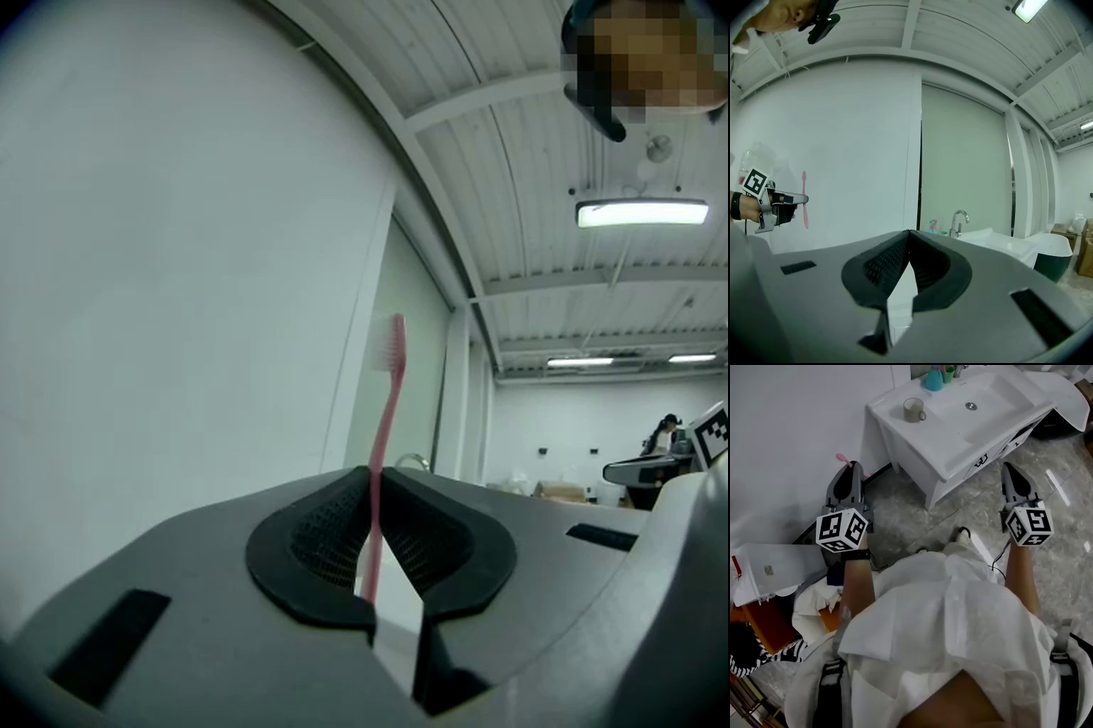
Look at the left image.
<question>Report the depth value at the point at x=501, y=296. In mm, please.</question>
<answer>2124 mm.</answer>
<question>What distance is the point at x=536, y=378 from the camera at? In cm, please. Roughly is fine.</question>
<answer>385 cm.</answer>
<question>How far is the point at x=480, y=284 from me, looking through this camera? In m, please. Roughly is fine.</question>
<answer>2.03 m.</answer>
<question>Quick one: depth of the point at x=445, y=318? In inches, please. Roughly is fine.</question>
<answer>87 in.</answer>
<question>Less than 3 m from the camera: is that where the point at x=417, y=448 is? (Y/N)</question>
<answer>Y.</answer>
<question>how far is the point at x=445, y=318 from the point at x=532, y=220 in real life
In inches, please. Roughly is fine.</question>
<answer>50 in.</answer>
